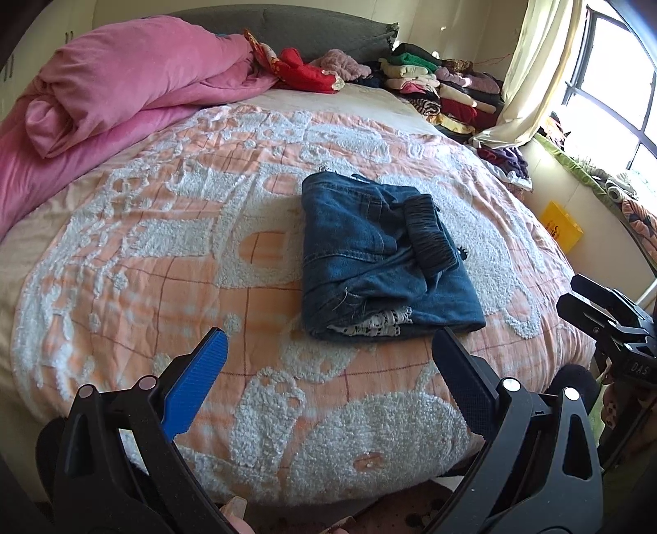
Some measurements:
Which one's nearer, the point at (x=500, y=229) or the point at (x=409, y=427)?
The point at (x=409, y=427).

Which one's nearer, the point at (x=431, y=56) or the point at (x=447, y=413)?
The point at (x=447, y=413).

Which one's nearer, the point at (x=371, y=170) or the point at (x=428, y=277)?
The point at (x=428, y=277).

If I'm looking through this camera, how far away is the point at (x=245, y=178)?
33.0 centimetres.

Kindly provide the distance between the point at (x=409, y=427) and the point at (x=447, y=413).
4.2 centimetres.

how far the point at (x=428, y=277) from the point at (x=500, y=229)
29.9 centimetres.

